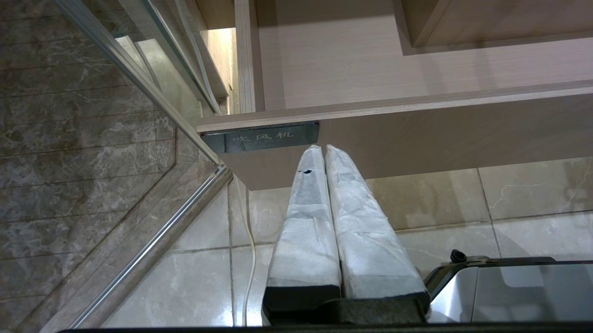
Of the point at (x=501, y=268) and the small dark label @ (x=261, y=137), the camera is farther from the point at (x=501, y=268).
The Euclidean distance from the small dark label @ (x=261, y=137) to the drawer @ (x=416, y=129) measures 0.147 meters.
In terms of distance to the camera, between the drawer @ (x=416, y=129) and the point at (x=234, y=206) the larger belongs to the point at (x=234, y=206).
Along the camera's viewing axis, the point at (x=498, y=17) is 0.445 meters out.
